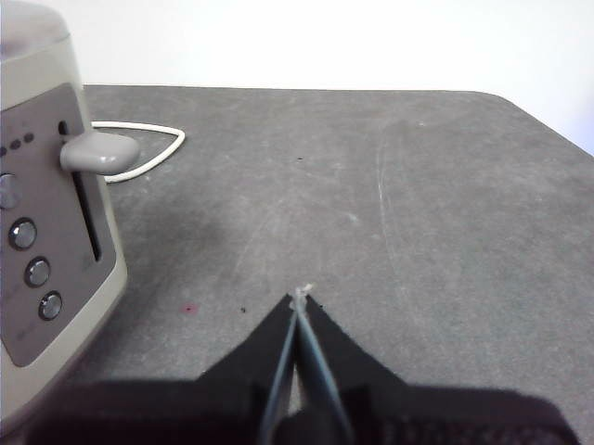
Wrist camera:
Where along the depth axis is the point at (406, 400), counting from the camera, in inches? 2.2 inches
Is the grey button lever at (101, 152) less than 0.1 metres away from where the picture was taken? no
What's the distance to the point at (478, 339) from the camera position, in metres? 0.277 metres
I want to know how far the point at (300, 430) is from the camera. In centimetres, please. 9.0 centimetres
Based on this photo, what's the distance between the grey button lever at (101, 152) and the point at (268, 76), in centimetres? 56.8 centimetres
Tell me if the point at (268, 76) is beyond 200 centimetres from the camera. no
